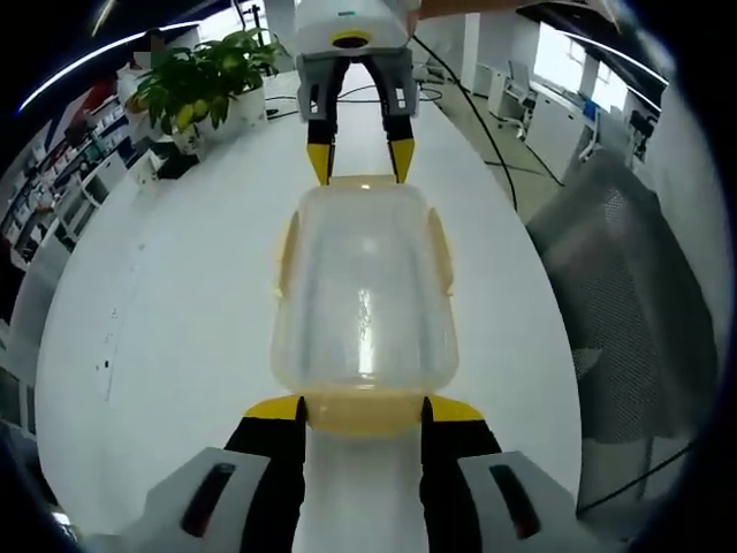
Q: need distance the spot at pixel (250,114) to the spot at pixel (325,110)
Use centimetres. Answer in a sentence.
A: The direct distance between the spot at pixel (250,114) and the spot at pixel (325,110) works out to 44.5 cm.
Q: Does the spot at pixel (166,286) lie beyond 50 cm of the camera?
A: No.
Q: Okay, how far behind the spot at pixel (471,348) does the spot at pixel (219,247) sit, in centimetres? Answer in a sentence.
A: Measured from the camera, the spot at pixel (219,247) sits behind the spot at pixel (471,348) by 7.2 cm.
